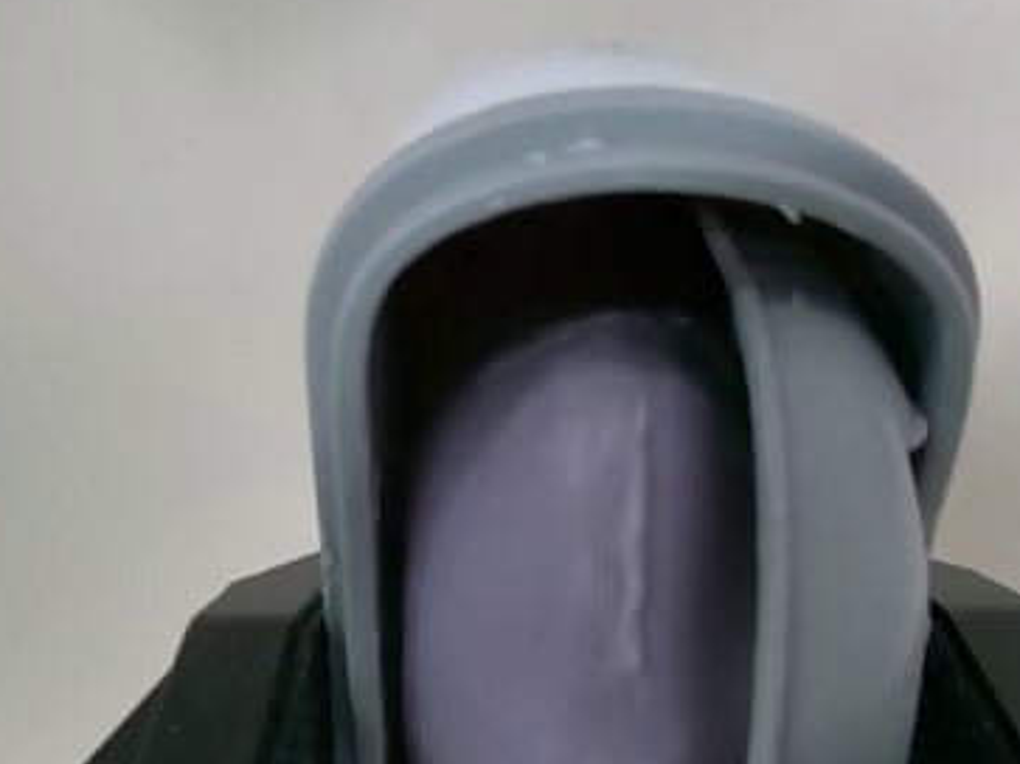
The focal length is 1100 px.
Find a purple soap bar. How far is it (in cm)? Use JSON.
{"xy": [580, 588], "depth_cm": 6.0}
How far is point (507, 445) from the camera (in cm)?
6.2
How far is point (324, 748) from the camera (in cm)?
7.2
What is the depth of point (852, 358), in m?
0.062
